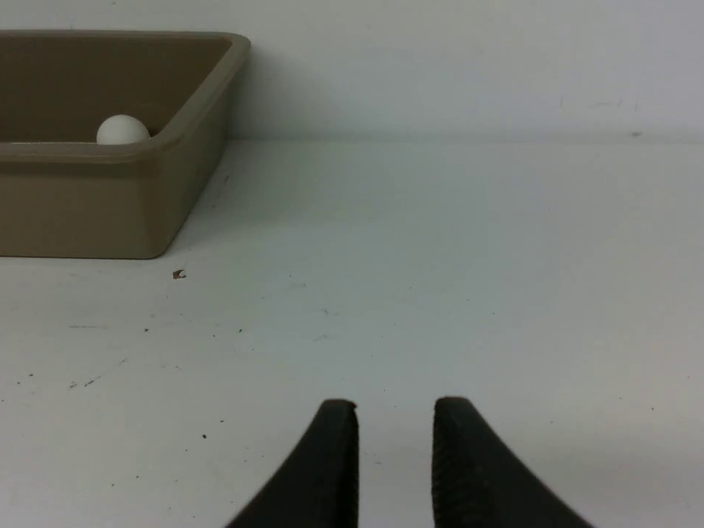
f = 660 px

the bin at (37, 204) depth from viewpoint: 16.1 inches
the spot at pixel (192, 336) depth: 15.1 inches
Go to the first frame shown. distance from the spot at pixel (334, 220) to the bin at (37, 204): 7.6 inches
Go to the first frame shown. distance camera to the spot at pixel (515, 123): 23.0 inches
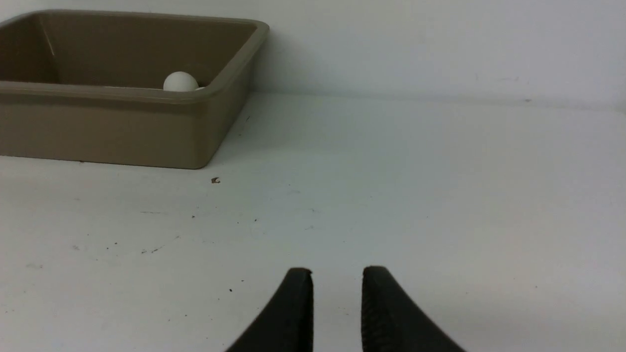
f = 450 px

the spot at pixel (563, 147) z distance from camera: 19.4 inches
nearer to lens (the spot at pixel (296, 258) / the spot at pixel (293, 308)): the spot at pixel (293, 308)
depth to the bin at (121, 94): 14.8 inches
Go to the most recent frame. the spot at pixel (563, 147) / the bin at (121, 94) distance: 17.7 inches
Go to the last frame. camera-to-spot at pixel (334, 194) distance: 16.4 inches
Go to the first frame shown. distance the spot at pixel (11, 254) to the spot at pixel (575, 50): 17.7 inches
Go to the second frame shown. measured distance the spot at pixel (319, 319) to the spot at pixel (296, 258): 2.4 inches
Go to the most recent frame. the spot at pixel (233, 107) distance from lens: 20.1 inches
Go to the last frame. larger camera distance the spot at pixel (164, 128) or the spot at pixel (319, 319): the spot at pixel (164, 128)
